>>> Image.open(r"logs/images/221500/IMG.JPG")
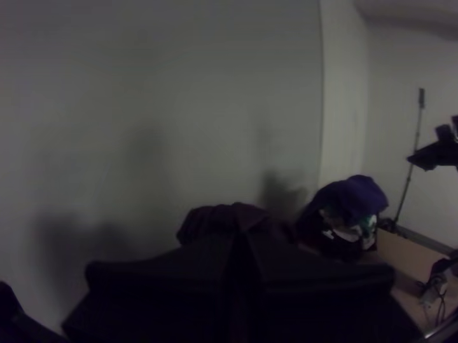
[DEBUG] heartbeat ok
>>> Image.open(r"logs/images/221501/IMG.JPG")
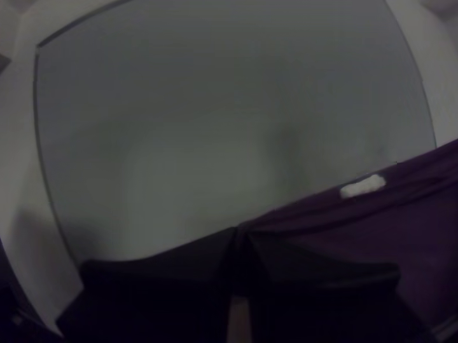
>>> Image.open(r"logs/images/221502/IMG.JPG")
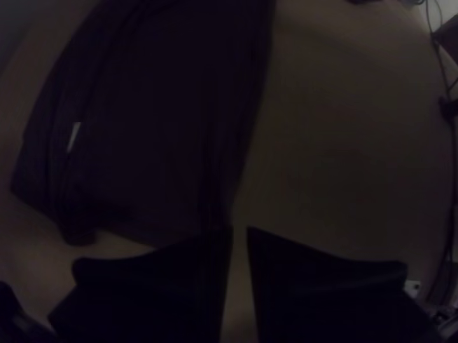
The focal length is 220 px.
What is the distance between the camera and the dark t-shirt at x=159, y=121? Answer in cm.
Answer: 18.5 cm
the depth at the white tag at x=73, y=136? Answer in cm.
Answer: 16.6 cm
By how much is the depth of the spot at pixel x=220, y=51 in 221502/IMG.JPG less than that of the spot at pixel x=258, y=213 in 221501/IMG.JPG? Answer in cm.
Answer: 53.3 cm
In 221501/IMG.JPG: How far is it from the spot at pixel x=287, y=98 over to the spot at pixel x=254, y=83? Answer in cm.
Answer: 12.9 cm
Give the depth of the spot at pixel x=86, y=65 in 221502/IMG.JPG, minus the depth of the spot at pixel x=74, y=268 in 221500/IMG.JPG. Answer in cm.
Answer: -30.2 cm
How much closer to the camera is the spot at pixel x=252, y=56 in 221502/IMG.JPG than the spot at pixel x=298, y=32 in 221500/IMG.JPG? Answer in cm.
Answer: 64.1 cm
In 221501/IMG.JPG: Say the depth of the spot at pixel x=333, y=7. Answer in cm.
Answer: 73.3 cm
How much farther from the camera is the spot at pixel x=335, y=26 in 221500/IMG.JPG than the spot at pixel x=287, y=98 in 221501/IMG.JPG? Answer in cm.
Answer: 31.0 cm
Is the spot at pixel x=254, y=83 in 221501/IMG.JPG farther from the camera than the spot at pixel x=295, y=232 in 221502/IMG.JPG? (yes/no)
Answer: yes
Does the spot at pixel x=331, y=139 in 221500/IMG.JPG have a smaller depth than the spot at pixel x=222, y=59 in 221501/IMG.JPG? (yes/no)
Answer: no
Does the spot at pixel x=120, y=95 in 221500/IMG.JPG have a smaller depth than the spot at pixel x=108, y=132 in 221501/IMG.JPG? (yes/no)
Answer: yes
